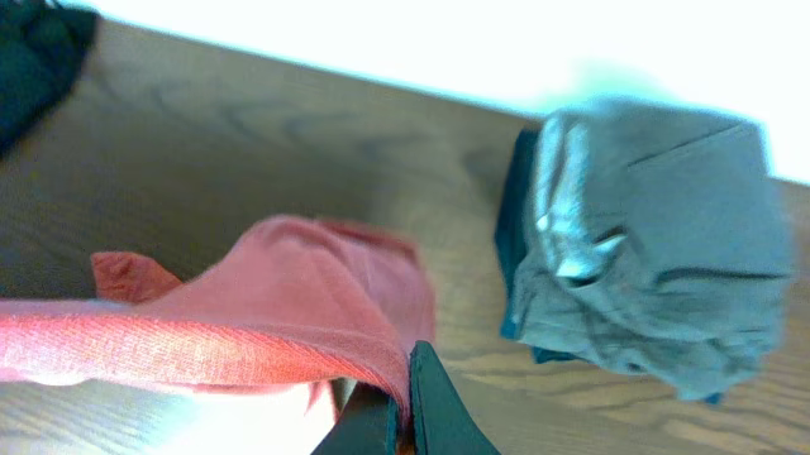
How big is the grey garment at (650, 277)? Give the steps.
Physical span ~ 26.8 cm
Edge pixels: (631, 373), (685, 111)
Span in the image = sqrt((685 - 631)**2 + (373 - 111)**2) = 268 px
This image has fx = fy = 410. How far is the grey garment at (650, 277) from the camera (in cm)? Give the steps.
Distance = focal length * physical span / span in the image = 410 * 26.8 / 268 = 41.0 cm
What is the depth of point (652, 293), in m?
0.415
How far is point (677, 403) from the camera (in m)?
0.453
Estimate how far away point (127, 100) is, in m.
0.565
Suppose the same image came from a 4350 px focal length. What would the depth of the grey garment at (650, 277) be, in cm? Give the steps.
Distance = focal length * physical span / span in the image = 4350 * 26.8 / 268 = 435.0 cm
